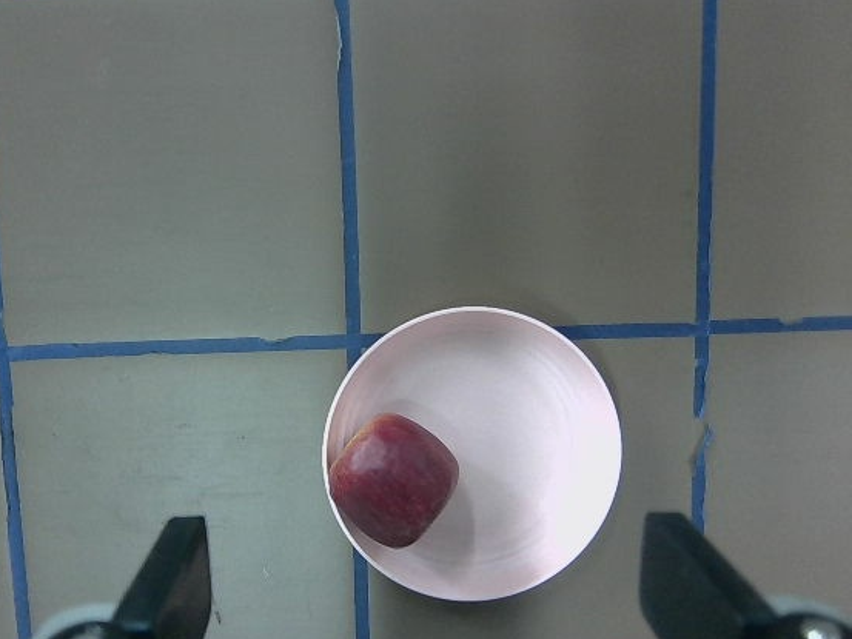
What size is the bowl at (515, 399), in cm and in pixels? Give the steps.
True size: about 19.6 cm
Edge pixels: (322, 453), (620, 453)
Size in the image = 620 - 322 = 298 px
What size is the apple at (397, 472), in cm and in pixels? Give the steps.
True size: about 7.1 cm
Edge pixels: (358, 525), (428, 432)
Size in the image = sqrt((428 - 358)^2 + (525 - 432)^2) = 116 px
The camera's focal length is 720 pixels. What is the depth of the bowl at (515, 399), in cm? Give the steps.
Depth = focal length * true size / size in the image = 720 * 19.6 / 298 = 47.4 cm
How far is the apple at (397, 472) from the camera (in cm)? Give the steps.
Depth = focal length * true size / size in the image = 720 * 7.1 / 116 = 44.1 cm
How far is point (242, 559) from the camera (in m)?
0.507
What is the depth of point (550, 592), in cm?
51.4
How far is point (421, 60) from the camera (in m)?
0.473
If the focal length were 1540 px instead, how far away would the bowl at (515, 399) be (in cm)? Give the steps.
Depth = focal length * true size / size in the image = 1540 * 19.6 / 298 = 101.3 cm
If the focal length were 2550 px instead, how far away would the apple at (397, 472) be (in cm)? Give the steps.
Depth = focal length * true size / size in the image = 2550 * 7.1 / 116 = 156.1 cm
